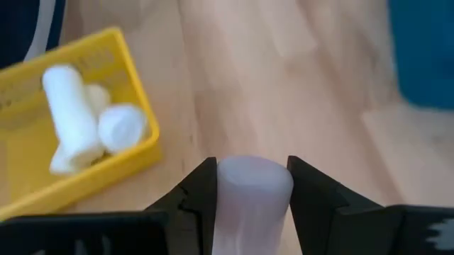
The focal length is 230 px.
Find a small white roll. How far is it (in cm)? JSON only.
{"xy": [122, 127], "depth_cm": 14.7}
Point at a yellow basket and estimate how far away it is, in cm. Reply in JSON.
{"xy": [24, 135], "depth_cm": 21.4}
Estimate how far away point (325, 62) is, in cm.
22.7
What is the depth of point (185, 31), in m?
0.260
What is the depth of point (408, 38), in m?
0.199
